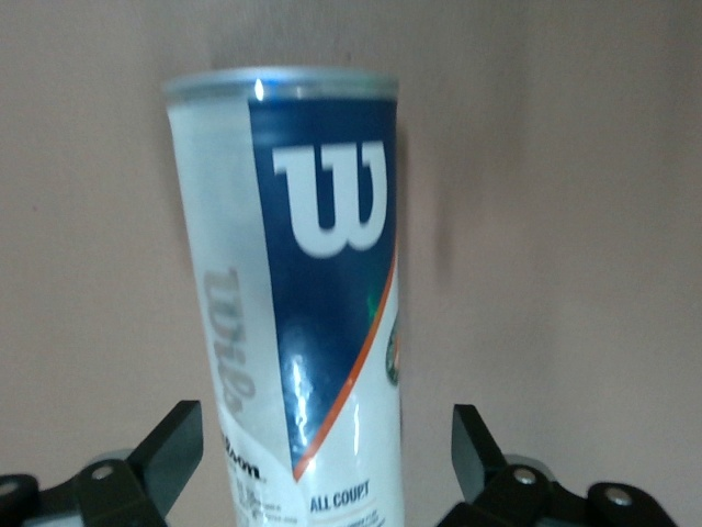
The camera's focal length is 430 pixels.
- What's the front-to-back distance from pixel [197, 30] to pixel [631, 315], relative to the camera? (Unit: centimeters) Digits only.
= 3.8
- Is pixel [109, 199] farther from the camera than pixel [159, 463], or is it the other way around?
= pixel [109, 199]
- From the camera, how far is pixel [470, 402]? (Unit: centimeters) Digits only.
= 22.1
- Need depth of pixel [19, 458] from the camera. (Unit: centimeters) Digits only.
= 22.9
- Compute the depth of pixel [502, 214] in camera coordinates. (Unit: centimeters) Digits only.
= 19.3
